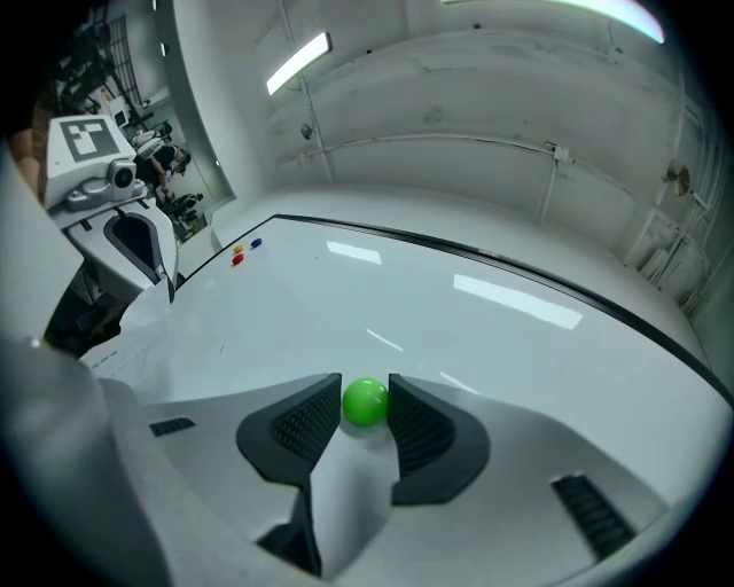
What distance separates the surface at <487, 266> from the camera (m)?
about 0.152 m
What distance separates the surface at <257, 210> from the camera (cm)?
about 206.0 cm
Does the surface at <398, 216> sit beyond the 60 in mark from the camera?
no
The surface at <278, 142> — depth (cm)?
about 227.2 cm
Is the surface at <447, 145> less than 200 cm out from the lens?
yes
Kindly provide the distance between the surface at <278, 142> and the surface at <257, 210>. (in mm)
about 1494 mm
